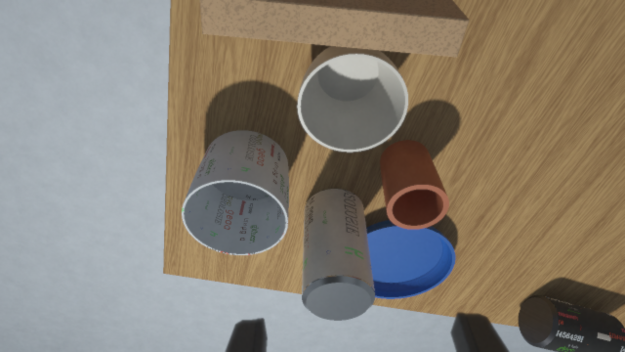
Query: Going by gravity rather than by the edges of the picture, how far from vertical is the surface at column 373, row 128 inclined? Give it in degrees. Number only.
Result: 9
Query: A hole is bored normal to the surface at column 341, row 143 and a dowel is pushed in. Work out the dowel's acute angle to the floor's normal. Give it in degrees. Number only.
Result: 86
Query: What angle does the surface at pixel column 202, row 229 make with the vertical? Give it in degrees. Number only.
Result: 1
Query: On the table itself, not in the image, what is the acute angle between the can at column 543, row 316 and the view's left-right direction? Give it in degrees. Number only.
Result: 21
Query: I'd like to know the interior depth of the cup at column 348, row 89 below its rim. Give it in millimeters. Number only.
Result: 57
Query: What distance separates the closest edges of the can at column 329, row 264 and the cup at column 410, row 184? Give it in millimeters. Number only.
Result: 37
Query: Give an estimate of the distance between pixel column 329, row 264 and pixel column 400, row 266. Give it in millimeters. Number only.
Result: 187
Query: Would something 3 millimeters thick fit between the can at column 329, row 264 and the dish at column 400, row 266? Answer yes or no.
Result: yes
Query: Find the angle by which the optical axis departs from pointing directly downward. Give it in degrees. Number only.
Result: 39
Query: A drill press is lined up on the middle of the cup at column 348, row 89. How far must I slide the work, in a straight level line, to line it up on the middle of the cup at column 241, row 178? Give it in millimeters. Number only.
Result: 142
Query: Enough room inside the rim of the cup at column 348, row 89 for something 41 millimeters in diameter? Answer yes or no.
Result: yes
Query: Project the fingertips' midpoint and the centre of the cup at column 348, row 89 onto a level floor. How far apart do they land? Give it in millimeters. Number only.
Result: 54
